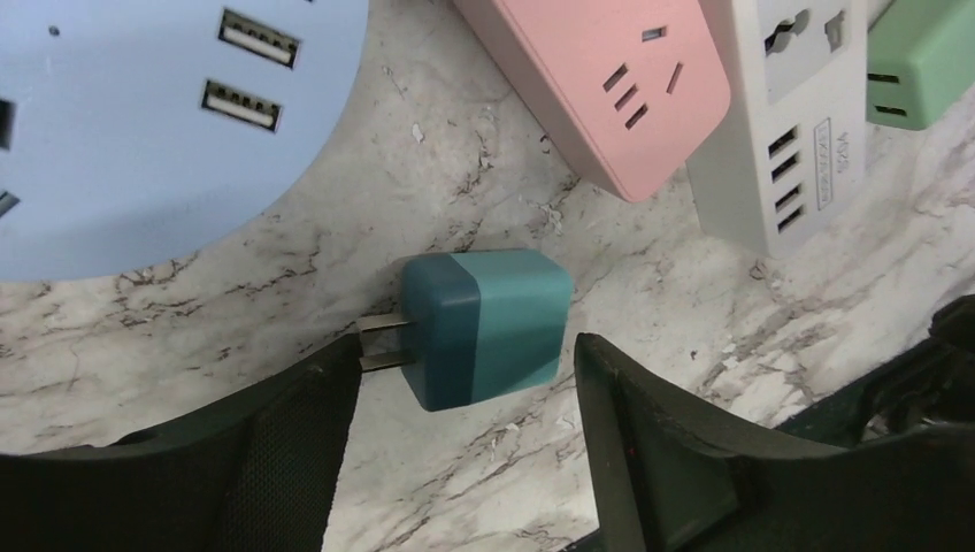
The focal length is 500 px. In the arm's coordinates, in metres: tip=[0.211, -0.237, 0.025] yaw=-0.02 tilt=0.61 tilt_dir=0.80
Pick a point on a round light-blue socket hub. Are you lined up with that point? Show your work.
Round light-blue socket hub: pixel (138, 115)
Where the gripper would land if it went straight down: (467, 344)
Offset right in the picture ~ -0.064 m
Offset up in the picture ~ 0.071 m
Picture right, in the arm's axes = (cos(yaw), sin(yaw)) = (cos(-0.02), sin(-0.02)) = (1.000, -0.020)
Picture up, in the arm's axes = (-sin(yaw), cos(yaw)) = (0.020, 1.000)
Move = offset right * picture right + offset up * picture up = -0.064 * (1.000, -0.020) + 0.071 * (0.020, 1.000) = (-0.063, 0.072) m
Goal = tip + move = (0.211, -0.237) + (-0.063, 0.072) = (0.148, -0.165) m
Length of the move = sqrt((-0.063)**2 + 0.072**2) = 0.096 m
Lined up (within 0.02 m)? 0.096 >= 0.02, so no
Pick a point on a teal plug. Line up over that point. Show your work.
Teal plug: pixel (485, 328)
Where the gripper would land if it went straight down: (467, 344)
Offset right in the picture ~ -0.001 m
Offset up in the picture ~ 0.013 m
Picture right, in the arm's axes = (cos(yaw), sin(yaw)) = (cos(-0.02), sin(-0.02)) = (1.000, -0.020)
Picture up, in the arm's axes = (-sin(yaw), cos(yaw)) = (0.020, 1.000)
Move = offset right * picture right + offset up * picture up = -0.001 * (1.000, -0.020) + 0.013 * (0.020, 1.000) = (-0.001, 0.013) m
Goal = tip + move = (0.211, -0.237) + (-0.001, 0.013) = (0.210, -0.224) m
Length of the move = sqrt((-0.001)**2 + 0.013**2) = 0.013 m
Already lined up (within 0.02 m)? 0.013 < 0.02, so yes
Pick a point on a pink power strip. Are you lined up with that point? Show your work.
Pink power strip: pixel (598, 81)
Where the gripper would land if it went straight down: (467, 344)
Offset right in the picture ~ 0.030 m
Offset up in the picture ~ 0.074 m
Picture right, in the arm's axes = (cos(yaw), sin(yaw)) = (cos(-0.02), sin(-0.02)) = (1.000, -0.020)
Picture up, in the arm's axes = (-sin(yaw), cos(yaw)) = (0.020, 1.000)
Move = offset right * picture right + offset up * picture up = 0.030 * (1.000, -0.020) + 0.074 * (0.020, 1.000) = (0.031, 0.073) m
Goal = tip + move = (0.211, -0.237) + (0.031, 0.073) = (0.242, -0.164) m
Length of the move = sqrt(0.031**2 + 0.073**2) = 0.079 m
Lined up (within 0.02 m)? 0.079 >= 0.02, so no
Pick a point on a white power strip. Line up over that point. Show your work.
White power strip: pixel (793, 127)
Where the gripper would land if it went straight down: (467, 344)
Offset right in the picture ~ 0.104 m
Offset up in the picture ~ 0.059 m
Picture right, in the arm's axes = (cos(yaw), sin(yaw)) = (cos(-0.02), sin(-0.02)) = (1.000, -0.020)
Picture up, in the arm's axes = (-sin(yaw), cos(yaw)) = (0.020, 1.000)
Move = offset right * picture right + offset up * picture up = 0.104 * (1.000, -0.020) + 0.059 * (0.020, 1.000) = (0.105, 0.057) m
Goal = tip + move = (0.211, -0.237) + (0.105, 0.057) = (0.316, -0.180) m
Length of the move = sqrt(0.105**2 + 0.057**2) = 0.119 m
Already lined up (within 0.02 m)? 0.119 >= 0.02, so no
